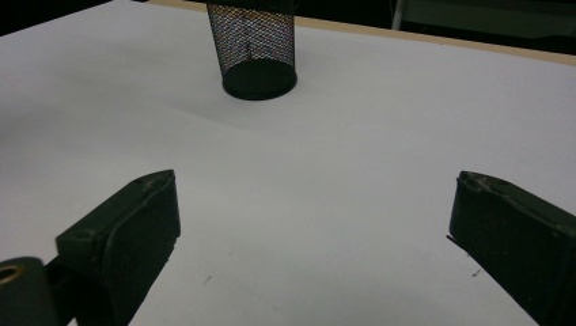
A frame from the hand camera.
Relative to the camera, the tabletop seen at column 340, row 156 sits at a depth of 9.4 inches.
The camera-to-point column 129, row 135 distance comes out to 10.6 inches.
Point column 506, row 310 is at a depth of 6.1 inches.
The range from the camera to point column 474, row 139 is 9.9 inches.
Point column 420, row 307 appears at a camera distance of 6.1 inches.
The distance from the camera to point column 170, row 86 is 13.0 inches.
